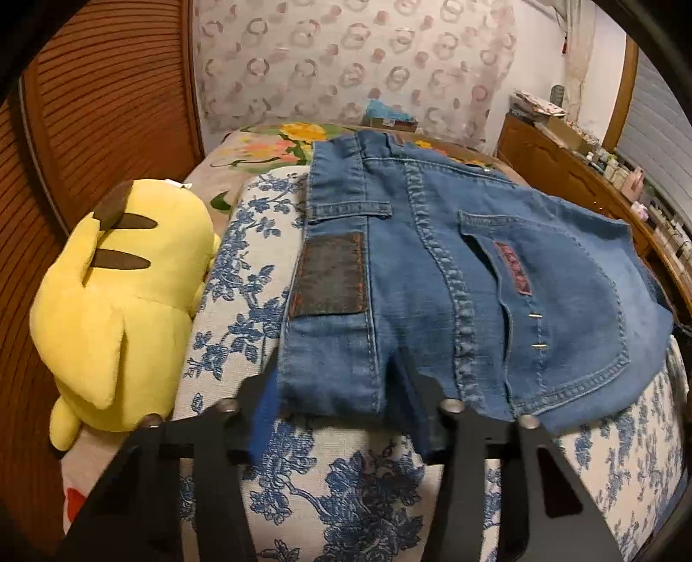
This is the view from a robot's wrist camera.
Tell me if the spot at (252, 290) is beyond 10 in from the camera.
No.
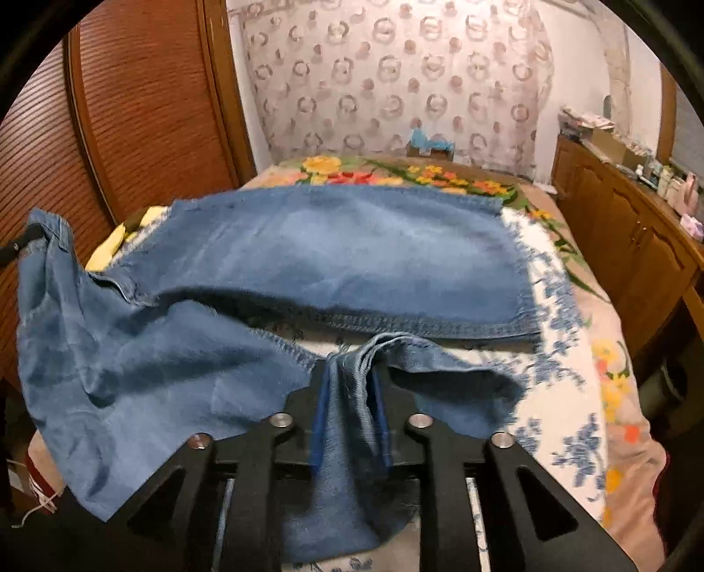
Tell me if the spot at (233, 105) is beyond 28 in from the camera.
Yes.
